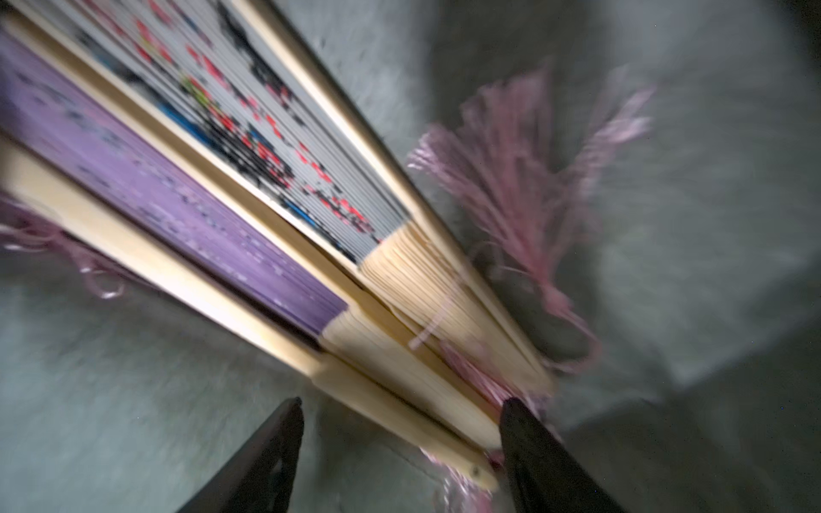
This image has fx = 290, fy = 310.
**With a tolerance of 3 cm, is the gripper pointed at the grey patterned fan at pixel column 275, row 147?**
No

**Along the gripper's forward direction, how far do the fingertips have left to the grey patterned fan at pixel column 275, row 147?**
3 cm

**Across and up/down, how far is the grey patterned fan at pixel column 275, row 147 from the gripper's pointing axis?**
4 cm left / 8 cm up

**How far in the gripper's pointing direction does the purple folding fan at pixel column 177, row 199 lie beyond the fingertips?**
2 cm

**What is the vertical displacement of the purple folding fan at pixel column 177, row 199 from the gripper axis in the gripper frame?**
6 cm up

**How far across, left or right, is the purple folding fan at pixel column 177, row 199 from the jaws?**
7 cm left

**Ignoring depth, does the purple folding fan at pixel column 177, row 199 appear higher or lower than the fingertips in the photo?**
Higher

